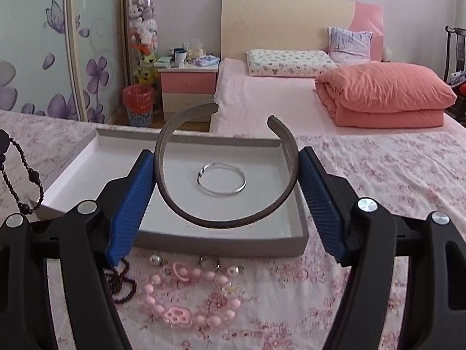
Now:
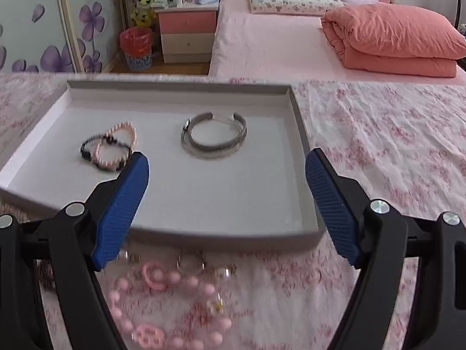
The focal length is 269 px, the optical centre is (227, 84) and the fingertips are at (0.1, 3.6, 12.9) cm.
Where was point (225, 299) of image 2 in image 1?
[235, 288]
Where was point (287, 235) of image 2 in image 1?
[281, 238]
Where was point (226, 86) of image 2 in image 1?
[228, 140]
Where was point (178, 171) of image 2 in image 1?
[192, 202]
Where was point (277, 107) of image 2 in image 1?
[272, 157]
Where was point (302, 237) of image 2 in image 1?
[293, 239]
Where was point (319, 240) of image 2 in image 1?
[305, 247]
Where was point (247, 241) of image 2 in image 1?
[249, 244]
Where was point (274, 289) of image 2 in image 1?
[272, 282]
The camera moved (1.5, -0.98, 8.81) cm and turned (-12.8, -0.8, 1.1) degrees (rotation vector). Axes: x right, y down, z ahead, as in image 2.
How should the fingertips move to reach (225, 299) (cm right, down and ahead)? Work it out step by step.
Same point in image 1: (235, 288)
Lens distortion: significant, but it mostly cancels in the depth
With the camera's turn undone = (235, 288) rotated by (12.8, 0.8, -1.1) degrees = (240, 206)
Shift in y = 206 − 299 = -93 px
Pixels from centre = 206 − 84 = 122 px
Depth = (focal length × move down − pixels from centre × move ahead) ÷ shift = (269 × (-0.98) − 122 × 8.81) ÷ (-93) = (-263.62 − 1074.82) ÷ (-93) = -1338.44 ÷ (-93) = 14.4 cm
Right of the camera ≈ -0.1 cm
Down from the camera ≈ 15.1 cm
Offset = (right, down, depth) − fingertips = (-0.1, 15.1, 14.4) − (0.1, 3.6, 12.9) = (-0.2, 11.5, 1.5) cm
Between the fingers? no
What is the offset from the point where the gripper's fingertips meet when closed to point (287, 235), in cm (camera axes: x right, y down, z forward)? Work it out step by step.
Same point in image 1: (281, 238)
Lens distortion: too large to triangulate
Depth ≈ 16.0 cm
Right of the camera ≈ 4.1 cm
Down from the camera ≈ 10.3 cm
Offset = (right, down, depth) − fingertips = (4.1, 10.3, 16.0) − (0.1, 3.6, 12.9) = (4.0, 6.7, 3.1) cm
Between the fingers? no
